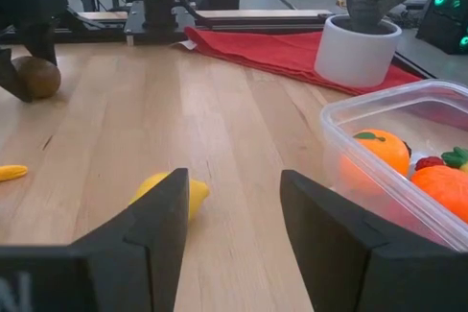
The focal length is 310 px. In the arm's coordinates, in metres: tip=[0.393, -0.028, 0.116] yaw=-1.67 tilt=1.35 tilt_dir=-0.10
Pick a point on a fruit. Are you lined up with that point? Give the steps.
Fruit: pixel (453, 187)
Spot straight below the gripper: below the image
Offset right in the image ≈ 0.176 m
Offset up in the image ≈ 0.091 m
Image right, in the arm's axes = (cos(yaw), sin(yaw)) = (cos(-1.67), sin(-1.67)) = (-0.099, -0.995)
Image up, in the arm's axes = (-sin(yaw), cos(yaw)) = (0.995, -0.099)
Move = offset right × image right + offset up × image up = 0.176 × (-0.099, -0.995) + 0.091 × (0.995, -0.099) = (0.073, -0.184) m
Target = tip + move = (0.393, -0.028) + (0.073, -0.184) = (0.466, -0.212) m
Length of the move = √(0.073² + (-0.184)²) = 0.198 m
Lined up (within 0.02 m)? 0.198 ≥ 0.02, so no
